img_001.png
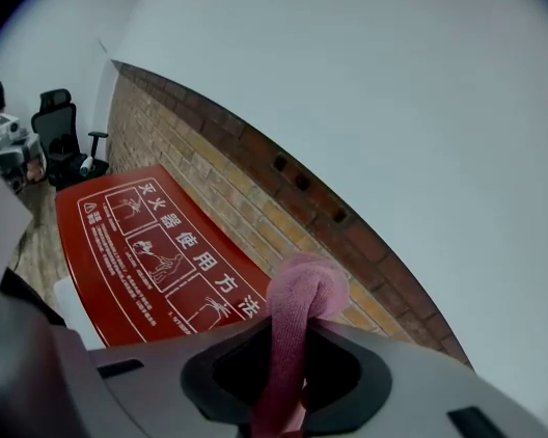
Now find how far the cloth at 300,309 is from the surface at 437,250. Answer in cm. 23.2
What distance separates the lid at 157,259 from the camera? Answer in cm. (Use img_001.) 15.5
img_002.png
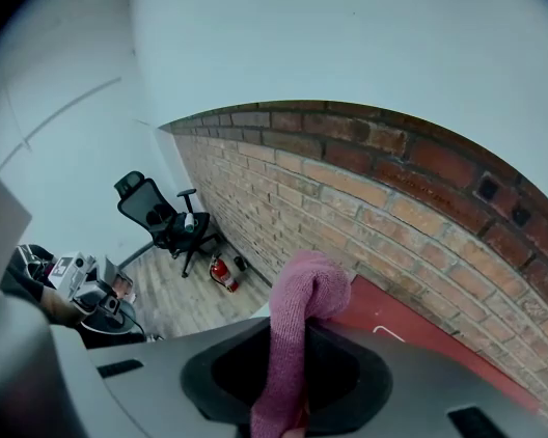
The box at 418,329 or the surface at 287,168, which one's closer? box at 418,329
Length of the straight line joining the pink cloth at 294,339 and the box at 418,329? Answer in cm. 12.0
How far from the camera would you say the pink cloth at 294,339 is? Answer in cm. 7.3
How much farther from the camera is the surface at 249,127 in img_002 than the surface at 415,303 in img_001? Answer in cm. 25.2
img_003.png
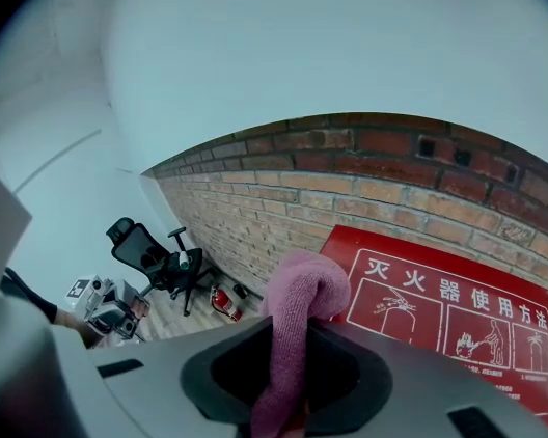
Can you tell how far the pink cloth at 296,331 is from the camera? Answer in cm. 7.5
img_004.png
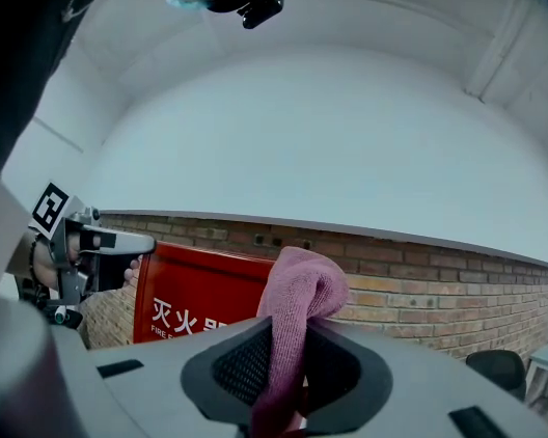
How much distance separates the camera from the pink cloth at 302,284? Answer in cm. 9.2
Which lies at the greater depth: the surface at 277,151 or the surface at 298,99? surface at 298,99
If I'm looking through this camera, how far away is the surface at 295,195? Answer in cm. 52.3
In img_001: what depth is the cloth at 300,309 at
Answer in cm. 8.0
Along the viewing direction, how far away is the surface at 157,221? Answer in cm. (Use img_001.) 18.9
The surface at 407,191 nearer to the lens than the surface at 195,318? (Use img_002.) yes
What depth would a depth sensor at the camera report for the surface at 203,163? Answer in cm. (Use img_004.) 67.4
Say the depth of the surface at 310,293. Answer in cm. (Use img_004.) 8.9
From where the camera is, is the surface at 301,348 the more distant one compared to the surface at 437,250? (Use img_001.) no
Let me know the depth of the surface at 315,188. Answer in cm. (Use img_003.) 45.4
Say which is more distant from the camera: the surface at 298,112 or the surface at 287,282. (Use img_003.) surface at 298,112
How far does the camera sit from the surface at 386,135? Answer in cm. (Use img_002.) 22.8
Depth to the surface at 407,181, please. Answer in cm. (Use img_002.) 23.1
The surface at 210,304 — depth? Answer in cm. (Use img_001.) 14.9
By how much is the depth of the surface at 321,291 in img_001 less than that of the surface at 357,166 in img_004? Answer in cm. 42.1
